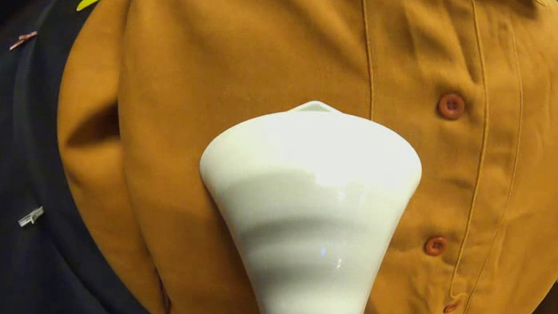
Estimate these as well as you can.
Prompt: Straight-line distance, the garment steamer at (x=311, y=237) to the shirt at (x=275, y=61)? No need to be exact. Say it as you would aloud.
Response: Eight centimetres

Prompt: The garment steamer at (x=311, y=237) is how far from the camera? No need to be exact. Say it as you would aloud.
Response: Nine centimetres

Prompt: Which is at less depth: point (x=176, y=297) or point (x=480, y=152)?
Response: Point (x=480, y=152)

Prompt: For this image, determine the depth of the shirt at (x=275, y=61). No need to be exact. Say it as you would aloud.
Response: Ten centimetres

